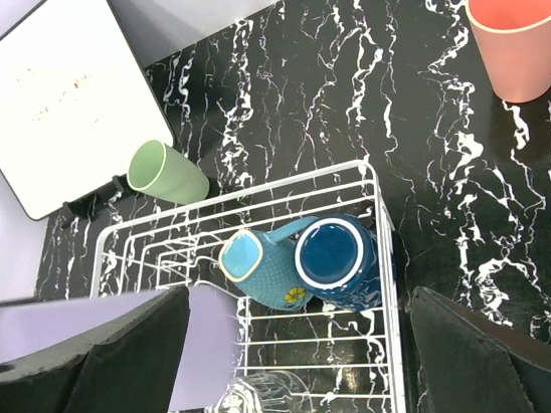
1. If you edit the photo so the dark blue cup at (336,250) and the pink cup at (520,34) trade places, would the dark blue cup at (336,250) then be on the right or left of the pink cup at (520,34)?
(A) right
(B) left
A
2. To switch this shot from landscape to portrait, suppose you rotate it a quarter turn to the right, clockwise. Would the pink cup at (520,34) then sit above or below the dark blue cup at (336,250)?
(A) below
(B) above
A
3. Suppose the image is mirrored top-to-bottom; is the pink cup at (520,34) then positioned lower in it than the dark blue cup at (336,250)?
(A) yes
(B) no
A
